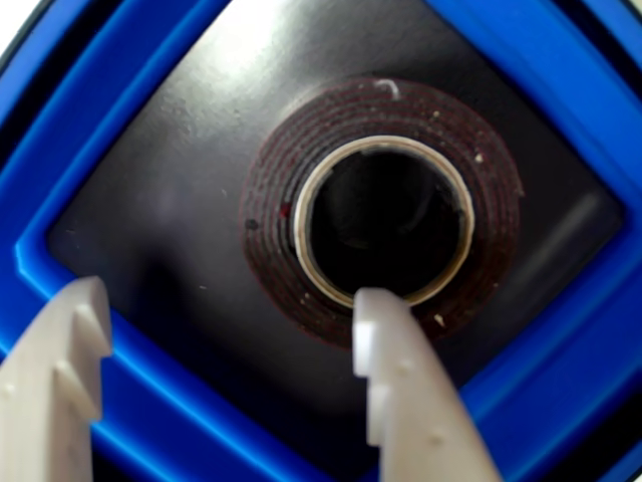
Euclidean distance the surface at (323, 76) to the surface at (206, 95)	2.1in
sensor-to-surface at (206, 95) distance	4.3in
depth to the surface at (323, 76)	4.2in
